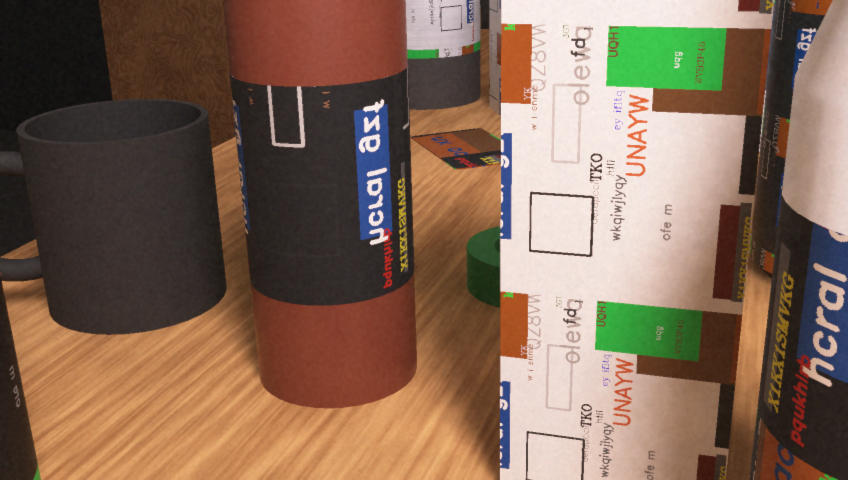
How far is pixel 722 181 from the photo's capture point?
0.246m

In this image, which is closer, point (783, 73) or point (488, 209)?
point (783, 73)

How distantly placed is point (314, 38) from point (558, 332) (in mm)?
116

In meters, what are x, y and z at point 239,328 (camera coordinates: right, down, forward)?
(-0.077, 0.037, 0.407)

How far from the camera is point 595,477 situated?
0.941 feet

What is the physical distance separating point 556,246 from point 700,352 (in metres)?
0.048

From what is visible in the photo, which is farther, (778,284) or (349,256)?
(349,256)

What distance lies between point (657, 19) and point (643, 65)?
12 mm

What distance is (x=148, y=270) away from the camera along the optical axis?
0.398 metres

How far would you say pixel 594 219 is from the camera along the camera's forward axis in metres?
0.259

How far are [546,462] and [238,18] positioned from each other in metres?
0.166

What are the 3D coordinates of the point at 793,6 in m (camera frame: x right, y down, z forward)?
(0.149, -0.094, 0.393)

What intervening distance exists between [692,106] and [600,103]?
0.89 inches

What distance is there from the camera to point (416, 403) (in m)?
0.347

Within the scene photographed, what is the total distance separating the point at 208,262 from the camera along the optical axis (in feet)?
1.377

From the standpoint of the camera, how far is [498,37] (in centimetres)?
71.7

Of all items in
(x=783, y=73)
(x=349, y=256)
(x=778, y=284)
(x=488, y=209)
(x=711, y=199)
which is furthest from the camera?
(x=488, y=209)

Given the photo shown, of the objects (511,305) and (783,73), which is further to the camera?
(783,73)

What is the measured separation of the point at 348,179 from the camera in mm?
316

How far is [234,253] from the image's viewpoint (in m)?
0.486

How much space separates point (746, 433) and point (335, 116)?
6.71 inches

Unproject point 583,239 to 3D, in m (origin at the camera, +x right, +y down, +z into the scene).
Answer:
(0.043, 0.000, 0.262)

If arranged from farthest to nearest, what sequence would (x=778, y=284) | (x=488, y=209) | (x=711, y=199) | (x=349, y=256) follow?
(x=488, y=209), (x=349, y=256), (x=711, y=199), (x=778, y=284)
